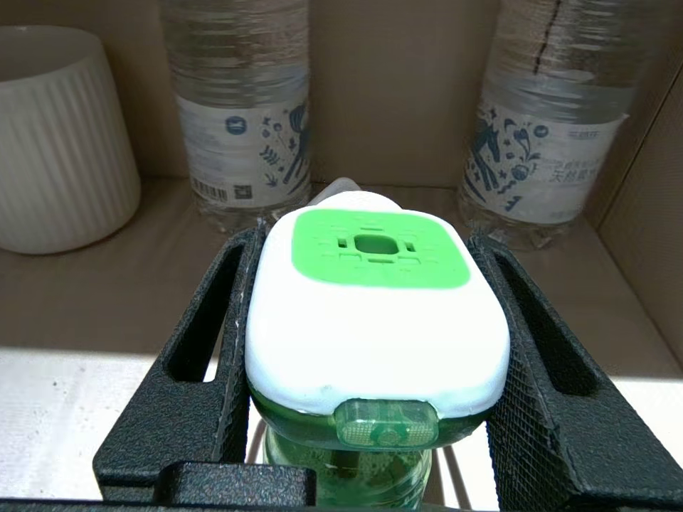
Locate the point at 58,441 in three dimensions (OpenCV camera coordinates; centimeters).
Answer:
(-10.6, 7.0, 16.7)

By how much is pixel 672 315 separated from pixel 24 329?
293 mm

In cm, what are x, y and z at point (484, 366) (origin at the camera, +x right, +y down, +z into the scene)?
(2.2, 1.7, 7.2)

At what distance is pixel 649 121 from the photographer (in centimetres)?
23.4

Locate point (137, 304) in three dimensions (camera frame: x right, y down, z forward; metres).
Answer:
(-0.097, 0.023, 0.216)

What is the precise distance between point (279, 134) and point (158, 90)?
0.09 metres

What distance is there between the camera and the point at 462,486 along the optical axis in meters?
0.16

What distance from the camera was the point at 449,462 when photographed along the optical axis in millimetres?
169

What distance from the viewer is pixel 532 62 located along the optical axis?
0.670 ft

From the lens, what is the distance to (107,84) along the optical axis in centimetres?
22.4

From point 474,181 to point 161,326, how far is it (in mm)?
176

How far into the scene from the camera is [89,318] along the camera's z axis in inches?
8.17

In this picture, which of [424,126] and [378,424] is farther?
[424,126]

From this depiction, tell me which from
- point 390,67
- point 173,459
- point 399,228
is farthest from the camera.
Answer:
point 390,67

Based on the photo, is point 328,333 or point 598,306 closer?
point 328,333

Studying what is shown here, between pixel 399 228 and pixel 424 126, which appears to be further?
pixel 424 126

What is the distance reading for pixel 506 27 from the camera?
208mm

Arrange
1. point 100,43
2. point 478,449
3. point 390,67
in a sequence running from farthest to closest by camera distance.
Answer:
point 390,67, point 100,43, point 478,449

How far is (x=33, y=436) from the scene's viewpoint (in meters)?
0.17

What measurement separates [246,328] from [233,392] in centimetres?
1.1

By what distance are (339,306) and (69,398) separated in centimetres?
16.1

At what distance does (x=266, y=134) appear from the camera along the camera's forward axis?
0.702 ft

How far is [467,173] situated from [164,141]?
17.8cm
